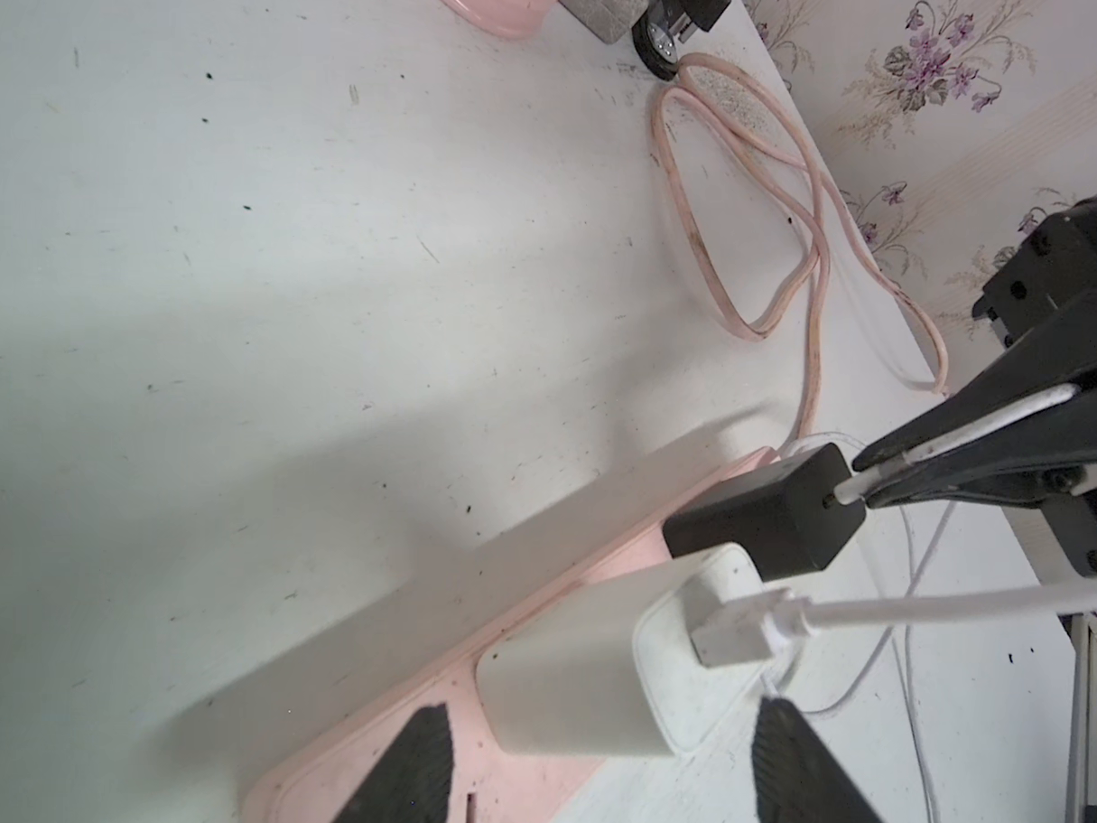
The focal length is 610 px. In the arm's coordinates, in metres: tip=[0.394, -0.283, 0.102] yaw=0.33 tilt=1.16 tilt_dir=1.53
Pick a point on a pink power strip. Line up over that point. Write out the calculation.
Pink power strip: at (507, 792)
Where the gripper would land: (380, 757)
Gap right in the picture ≈ 0.022 m
Gap up in the picture ≈ -0.007 m
Picture right, in the arm's axes = (cos(yaw), sin(yaw)) = (cos(0.33), sin(0.33)) = (0.946, 0.324)
Picture up, in the arm's axes = (-sin(yaw), cos(yaw)) = (-0.324, 0.946)
Move = gap right · picture right + gap up · picture up = 0.022 · (0.946, 0.324) + (-0.007) · (-0.324, 0.946) = (0.023, 0.001) m
Target = tip + move = (0.394, -0.283) + (0.023, 0.001) = (0.417, -0.282) m
Distance to move = √(0.023² + 0.001²) = 0.023 m
Lined up before the move (within 0.02 m)? 0.023 ≥ 0.02, so no
